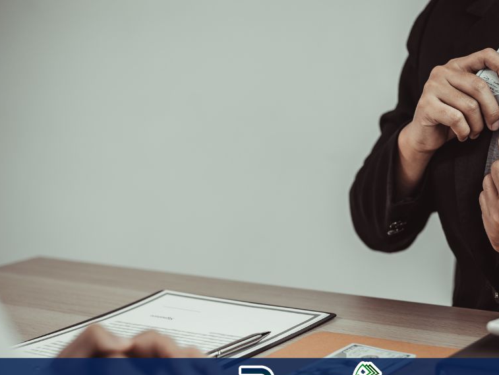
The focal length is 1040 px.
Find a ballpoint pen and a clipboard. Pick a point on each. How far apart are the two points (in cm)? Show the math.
Ballpoint pen: at (238, 344), depth ≈ 90.1 cm
Clipboard: at (190, 323), depth ≈ 96.4 cm
Gap in the image plane ≈ 5.1 cm
Depth gap = 96.4 - 90.1 = 6.3 cm
Distance = √(gap in the image plane² + depth gap²) = √(5.1² + 6.3²) = 8.1 cm
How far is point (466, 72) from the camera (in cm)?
103.5
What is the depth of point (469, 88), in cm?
102.6
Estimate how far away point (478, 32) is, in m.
1.154
